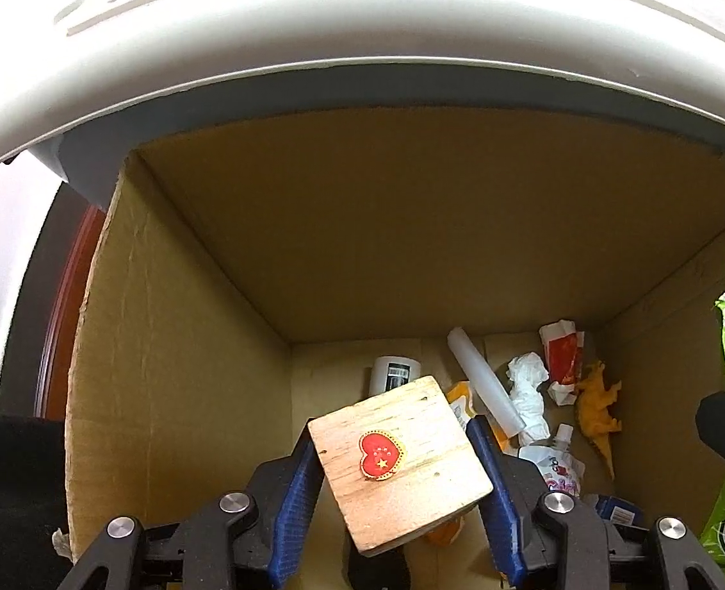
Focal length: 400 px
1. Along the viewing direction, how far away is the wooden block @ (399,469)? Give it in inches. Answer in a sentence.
That's 3.7 inches.
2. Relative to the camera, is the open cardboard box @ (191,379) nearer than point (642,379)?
yes
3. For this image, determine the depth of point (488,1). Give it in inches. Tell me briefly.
3.6 inches or so.
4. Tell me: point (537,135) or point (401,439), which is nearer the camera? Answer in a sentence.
Point (401,439) sits closer.
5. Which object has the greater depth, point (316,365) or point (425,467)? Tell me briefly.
Looks like point (316,365).
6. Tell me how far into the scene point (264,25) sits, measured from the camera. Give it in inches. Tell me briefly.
3.7 inches.
